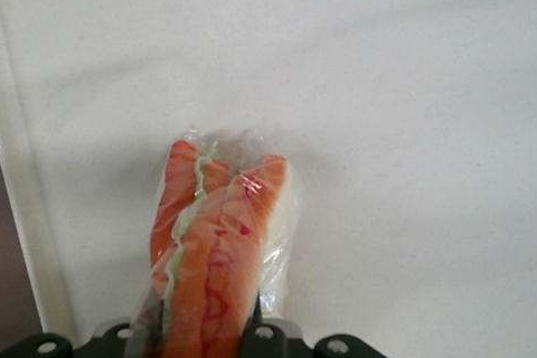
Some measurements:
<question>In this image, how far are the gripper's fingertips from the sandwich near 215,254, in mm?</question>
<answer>32 mm</answer>
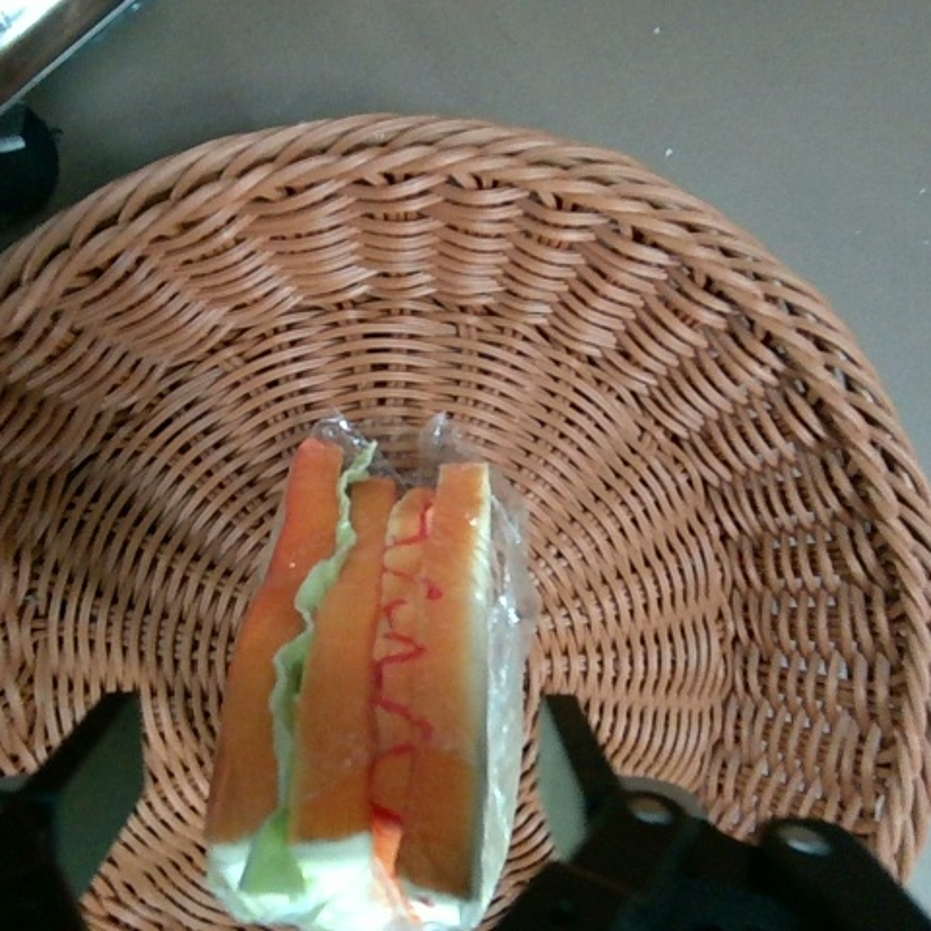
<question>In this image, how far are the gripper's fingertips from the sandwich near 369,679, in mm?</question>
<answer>35 mm</answer>
